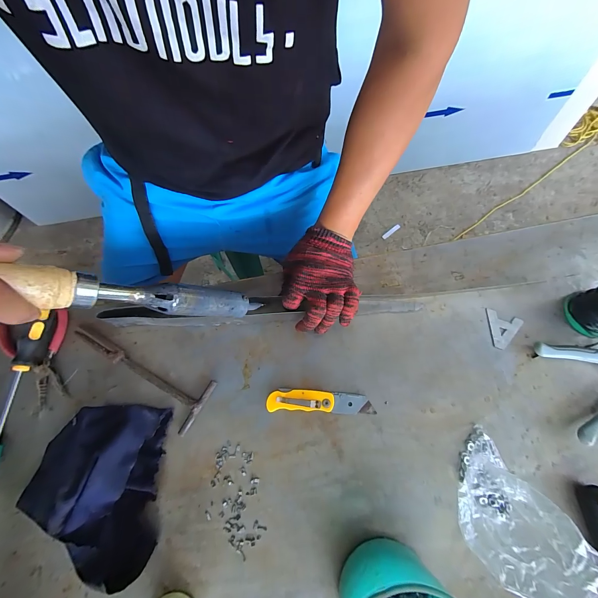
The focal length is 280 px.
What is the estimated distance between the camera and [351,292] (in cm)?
37.7

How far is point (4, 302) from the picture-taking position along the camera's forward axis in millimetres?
166

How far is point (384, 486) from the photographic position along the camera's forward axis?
14.01 inches

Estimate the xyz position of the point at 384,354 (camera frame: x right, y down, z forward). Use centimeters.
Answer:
(12.4, 8.0, 40.3)

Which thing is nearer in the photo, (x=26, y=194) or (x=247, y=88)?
(x=247, y=88)

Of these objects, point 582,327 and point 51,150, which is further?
point 51,150

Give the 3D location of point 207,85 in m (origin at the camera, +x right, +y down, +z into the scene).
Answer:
(-0.089, -0.208, 0.274)

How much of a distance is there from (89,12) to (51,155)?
1882mm

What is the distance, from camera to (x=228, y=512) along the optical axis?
1.155 feet

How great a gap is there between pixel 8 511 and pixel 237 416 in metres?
0.305

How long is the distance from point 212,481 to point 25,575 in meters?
0.237

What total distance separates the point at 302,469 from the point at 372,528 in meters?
0.107

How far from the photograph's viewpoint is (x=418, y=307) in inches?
16.68

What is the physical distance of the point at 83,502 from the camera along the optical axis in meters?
0.331

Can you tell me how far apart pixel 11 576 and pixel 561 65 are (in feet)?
6.661

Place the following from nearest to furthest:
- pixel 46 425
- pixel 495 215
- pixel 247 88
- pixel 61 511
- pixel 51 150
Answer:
pixel 247 88 < pixel 61 511 < pixel 46 425 < pixel 495 215 < pixel 51 150

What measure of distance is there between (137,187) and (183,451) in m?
0.395

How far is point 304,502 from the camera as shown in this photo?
1.166 ft

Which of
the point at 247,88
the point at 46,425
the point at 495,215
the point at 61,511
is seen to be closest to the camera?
the point at 247,88

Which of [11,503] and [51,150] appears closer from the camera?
[11,503]

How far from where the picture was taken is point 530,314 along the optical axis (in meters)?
0.414

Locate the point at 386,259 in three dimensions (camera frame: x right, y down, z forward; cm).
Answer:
(14.0, -6.3, 45.0)

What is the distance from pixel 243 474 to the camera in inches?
14.33
